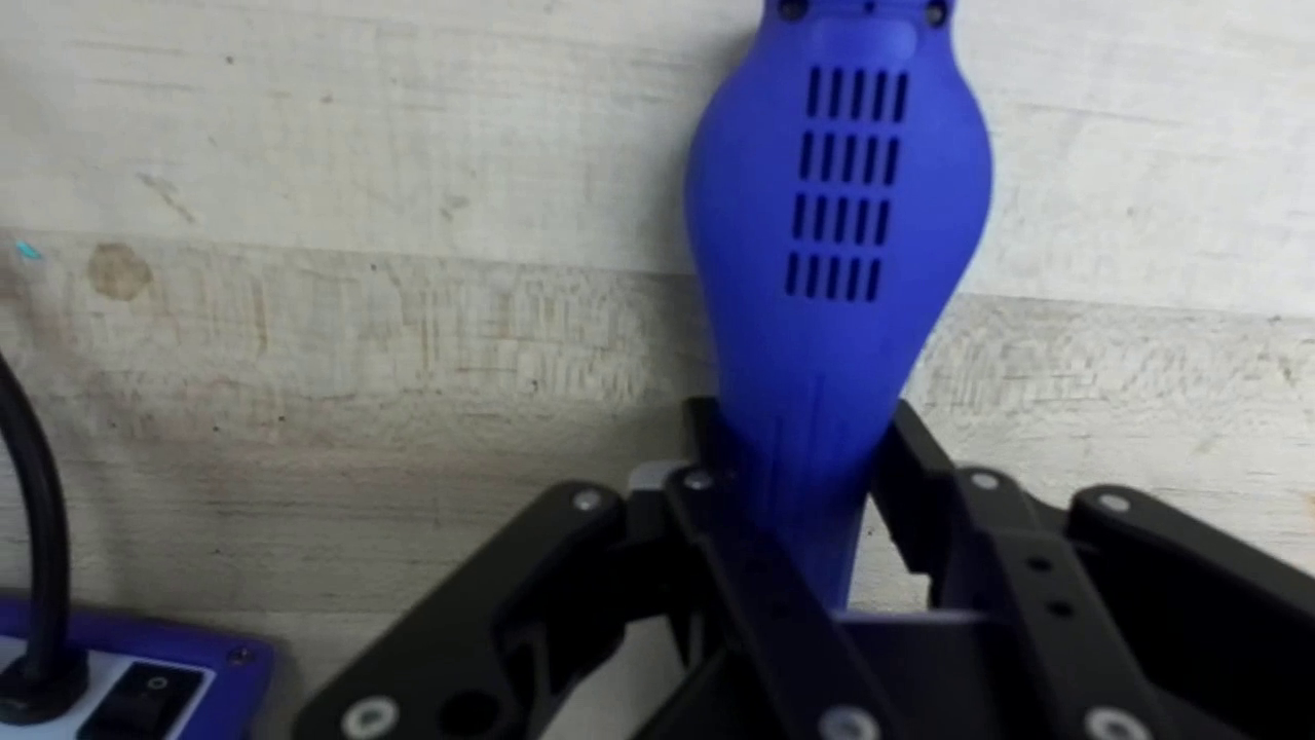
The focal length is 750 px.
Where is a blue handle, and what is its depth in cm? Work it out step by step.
Position in the image: (837, 186)
Opposite edges: (688, 230), (935, 321)
Apparent span = √((935 − 688)² + (321 − 230)²) = 263 px
Real span ≈ 4.8 cm
Distance from the camera = focal length × real span ÷ apparent span = 750 × 4.8 ÷ 263 = 13.7 cm
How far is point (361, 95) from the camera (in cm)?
15.3
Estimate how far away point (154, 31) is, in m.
0.146
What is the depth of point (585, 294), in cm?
17.1
